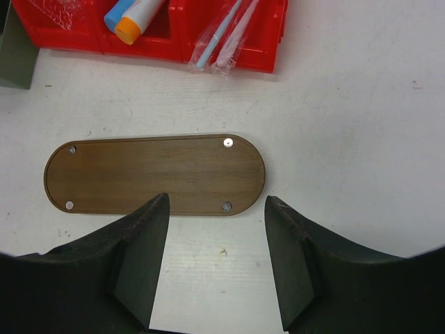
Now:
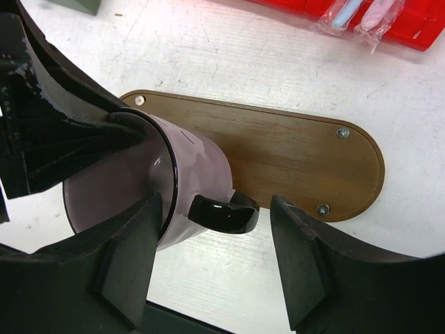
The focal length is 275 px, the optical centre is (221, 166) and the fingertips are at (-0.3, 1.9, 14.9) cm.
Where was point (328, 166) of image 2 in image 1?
[223, 171]
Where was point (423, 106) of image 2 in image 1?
[288, 112]
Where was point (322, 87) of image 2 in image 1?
[212, 112]
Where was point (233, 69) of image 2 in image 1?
[144, 111]
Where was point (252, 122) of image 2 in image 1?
[161, 149]
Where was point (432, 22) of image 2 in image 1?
[266, 54]
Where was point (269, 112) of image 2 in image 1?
[172, 139]
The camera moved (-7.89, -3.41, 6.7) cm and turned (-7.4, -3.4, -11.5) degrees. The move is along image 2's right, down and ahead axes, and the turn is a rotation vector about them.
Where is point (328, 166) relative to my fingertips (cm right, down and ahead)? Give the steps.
Match in image 1: (223, 171)
Lens distortion: small
Without the rotation = (223, 171) rotated by (7.4, 3.4, 11.5) degrees = (242, 138)
Shift in x = 242 - 328 = -86 px
Pixels from centre = 242 - 221 = 21 px
Depth = (focal length * move right - pixels from centre * move ahead) / shift = (275 * (-7.89) - 21 * 6.7) / (-86) = (-2169.75 - 140.7) / (-86) = -2310.45 / (-86) = 26.9 cm
Right of the camera ≈ 10.6 cm
Down from the camera ≈ 0.1 cm
Offset = (right, down, depth) - fingertips = (10.6, 0.1, 26.9) - (-0.3, 1.9, 14.9) = (10.9, -1.8, 12.0) cm
Is that point where the fingertips would close? no
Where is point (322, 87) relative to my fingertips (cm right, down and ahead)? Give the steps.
Match in image 1: (212, 112)
Lens distortion: small
Without the rotation = (212, 112) rotated by (7.4, 3.4, 11.5) degrees = (243, 75)
Shift in x = 243 - 322 = -79 px
Pixels from centre = 243 - 221 = 22 px
Depth = (focal length * move right - pixels from centre * move ahead) / shift = (275 * (-7.89) - 22 * 6.7) / (-79) = (-2169.75 - 147.4) / (-79) = -2317.15 / (-79) = 29.3 cm
Right of the camera = (x - centre x) * depth / focal length = (322 - 221) * 29.3 / 275 = 10.8 cm
Down from the camera = (y - centre y) * depth / focal length = (87 - 166) * 29.3 / 275 = -8.4 cm
Offset = (right, down, depth) - fingertips = (10.8, -8.4, 29.3) - (-0.3, 1.9, 14.9) = (11.1, -10.3, 14.4) cm
Is that point where the fingertips would close? no
